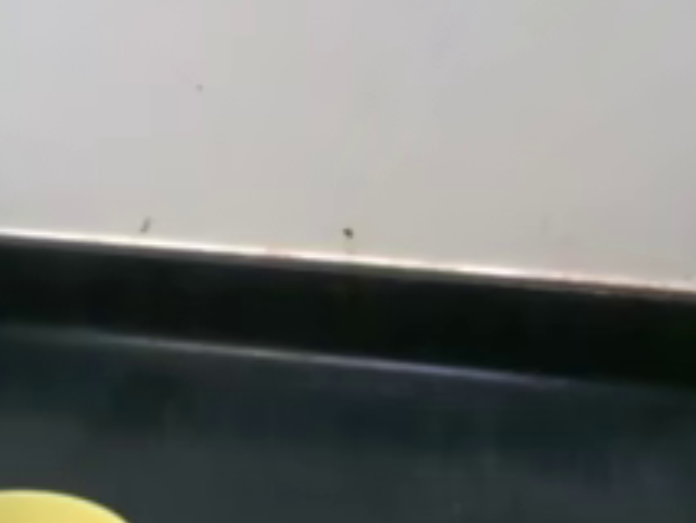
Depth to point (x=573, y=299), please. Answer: 19.0 inches
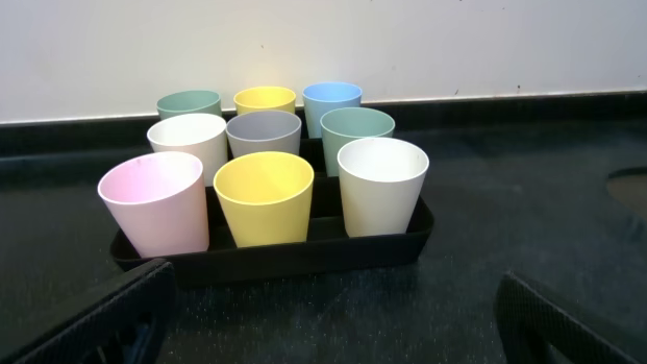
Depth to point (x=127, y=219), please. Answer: 9.3 inches
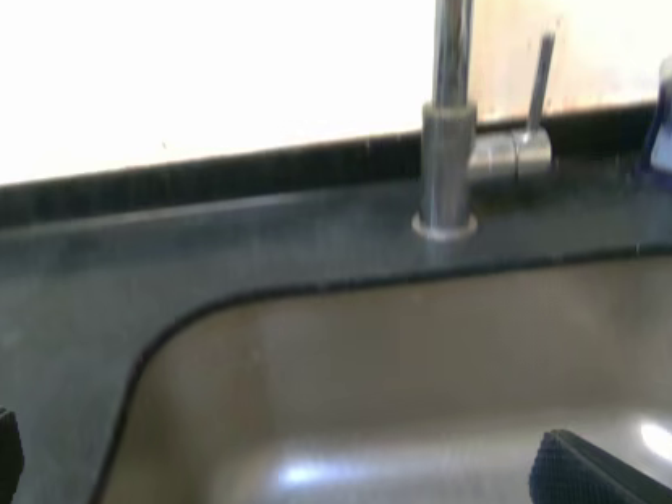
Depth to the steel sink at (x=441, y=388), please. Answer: 16.8 inches
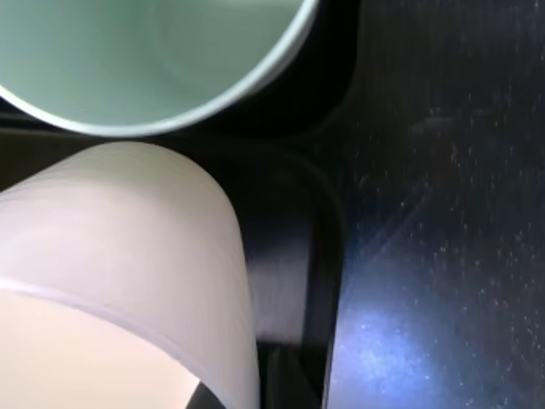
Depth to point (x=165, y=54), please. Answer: 6.3 inches
